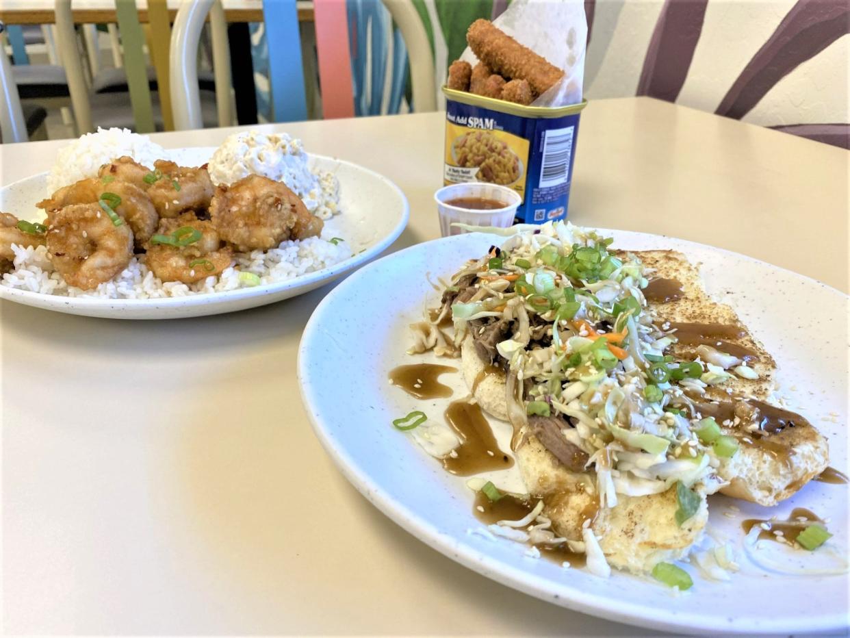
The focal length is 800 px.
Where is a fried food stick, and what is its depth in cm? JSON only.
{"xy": [511, 57], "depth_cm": 53.2}
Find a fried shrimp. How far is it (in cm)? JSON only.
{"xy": [123, 207], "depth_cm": 47.0}
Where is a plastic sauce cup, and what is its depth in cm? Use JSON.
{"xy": [475, 213], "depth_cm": 51.4}
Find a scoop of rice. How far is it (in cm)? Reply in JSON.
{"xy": [100, 155], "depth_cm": 52.5}
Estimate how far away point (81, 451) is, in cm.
38.4
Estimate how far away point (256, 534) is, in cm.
35.0
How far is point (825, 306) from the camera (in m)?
0.455
